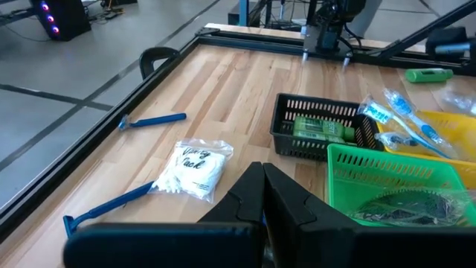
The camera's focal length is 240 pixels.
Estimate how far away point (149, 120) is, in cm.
43.4
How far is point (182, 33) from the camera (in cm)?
317.1
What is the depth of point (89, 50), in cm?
274.7
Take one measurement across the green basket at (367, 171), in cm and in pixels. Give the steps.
Physical span ≈ 16.0 cm
Opposite edges: (328, 178), (458, 176)
Apparent span = √((458 − 328)² + (178 − 176)²) = 130 px
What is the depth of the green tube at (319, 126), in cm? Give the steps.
Physical span ≈ 9.8 cm
Opposite edges: (295, 122), (354, 134)
Apparent span = √((354 − 295)² + (134 − 122)²) = 60 px
Distance from the camera = focal length × physical span / apparent span = 240 × 9.8 / 60 = 39.2 cm
